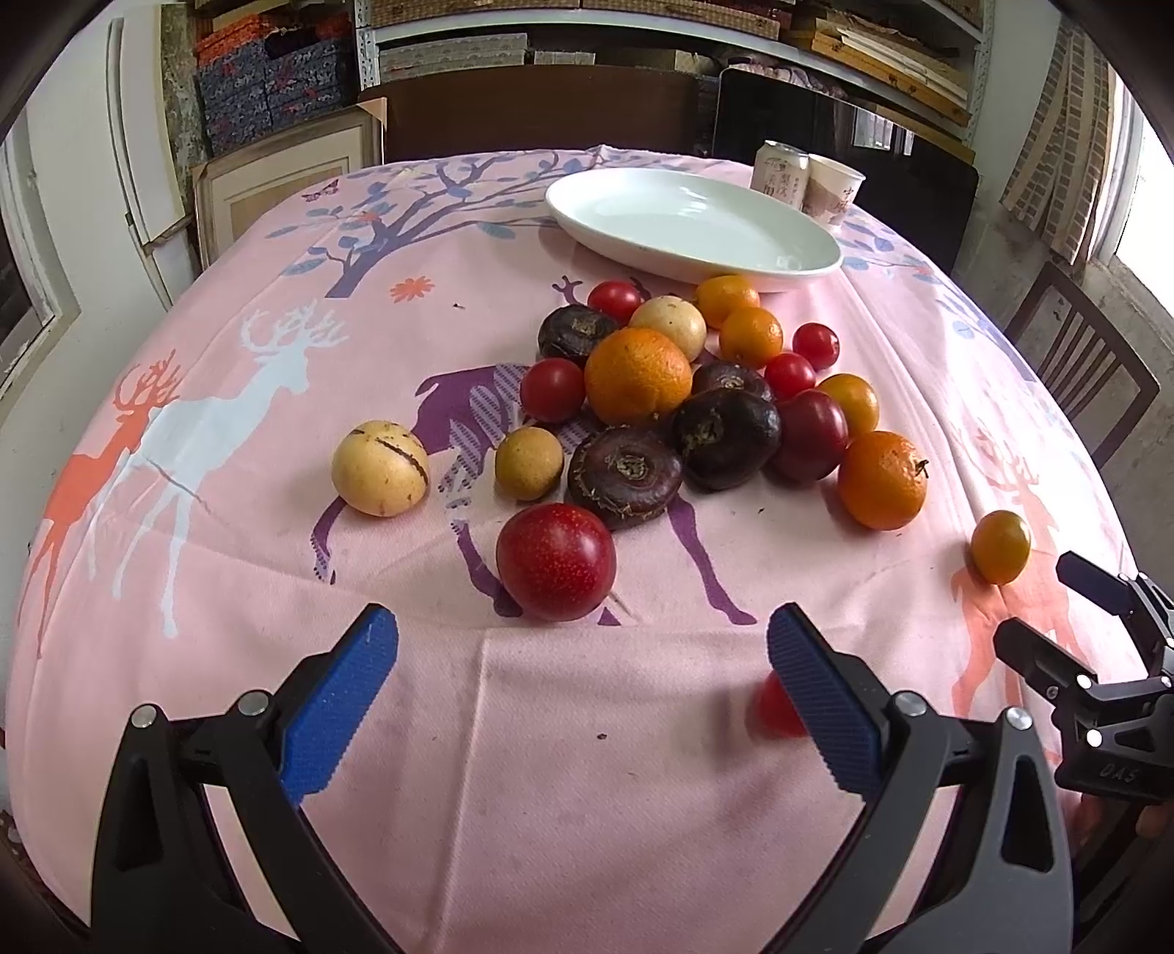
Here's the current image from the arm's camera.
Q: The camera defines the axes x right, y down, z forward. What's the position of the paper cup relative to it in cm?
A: (28.2, -33.4, 36.3)
